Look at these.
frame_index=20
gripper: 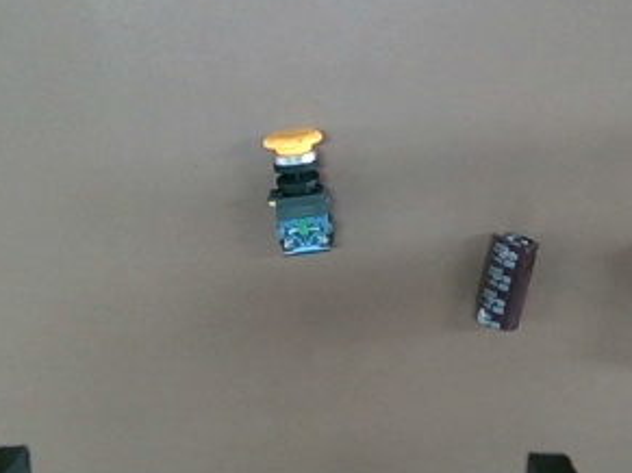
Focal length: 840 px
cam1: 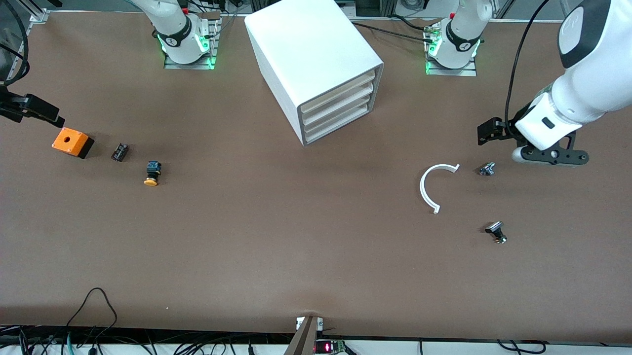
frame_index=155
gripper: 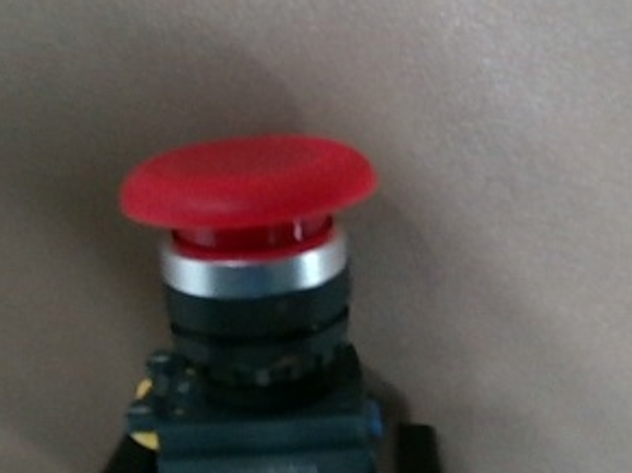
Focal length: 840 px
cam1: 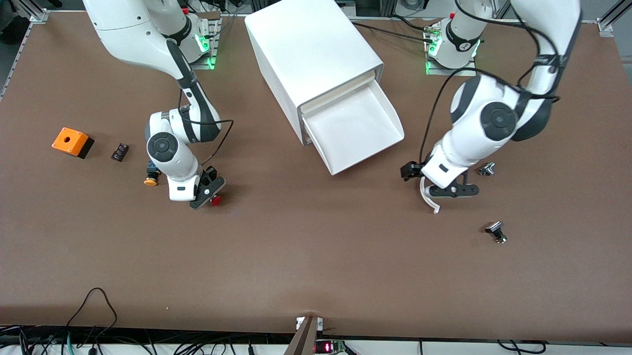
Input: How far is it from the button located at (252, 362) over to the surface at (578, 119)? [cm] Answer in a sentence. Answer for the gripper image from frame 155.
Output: Taking depth into account, the button located at (252, 362) and the surface at (578, 119) are 7.2 centimetres apart.
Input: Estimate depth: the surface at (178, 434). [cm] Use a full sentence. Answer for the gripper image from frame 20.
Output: The distance between the camera and the surface at (178, 434) comes out to 62.3 centimetres.
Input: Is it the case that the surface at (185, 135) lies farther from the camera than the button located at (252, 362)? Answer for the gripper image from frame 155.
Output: Yes.
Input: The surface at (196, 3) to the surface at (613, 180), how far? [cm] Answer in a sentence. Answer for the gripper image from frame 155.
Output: A straight line from the surface at (196, 3) to the surface at (613, 180) would be 8.1 centimetres long.
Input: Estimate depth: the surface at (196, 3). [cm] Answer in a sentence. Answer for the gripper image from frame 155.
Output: The camera sees the surface at (196, 3) at a depth of 14.1 centimetres.
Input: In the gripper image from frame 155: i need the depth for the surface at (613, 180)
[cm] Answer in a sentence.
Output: The camera is separated from the surface at (613, 180) by 15.1 centimetres.
